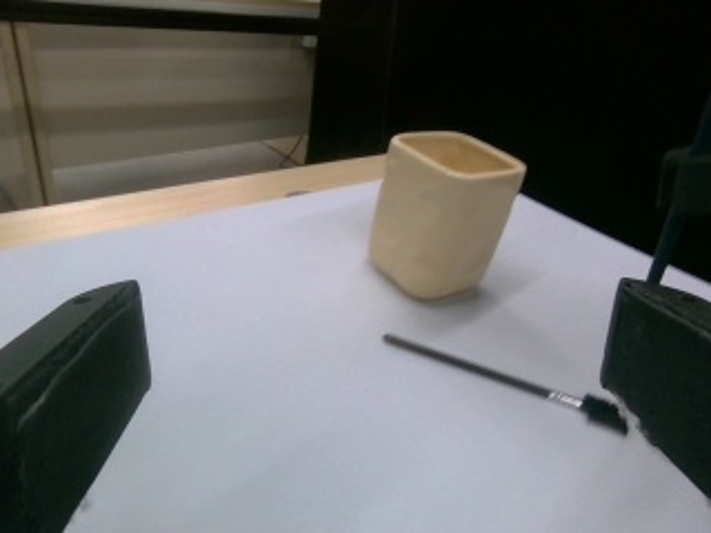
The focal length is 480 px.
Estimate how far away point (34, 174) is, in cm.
134.2
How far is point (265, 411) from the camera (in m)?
0.27
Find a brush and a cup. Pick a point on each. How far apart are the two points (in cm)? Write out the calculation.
Brush: at (603, 414), depth ≈ 30.4 cm
Cup: at (452, 183), depth ≈ 32.2 cm
Offset in the image plane ≈ 17.6 cm
Depth offset = 32.2 − 30.4 = 1.8 cm
Distance = √(offset in the image plane² + depth offset²) = √(17.6² + 1.8²) = 17.7 cm
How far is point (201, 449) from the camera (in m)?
0.24
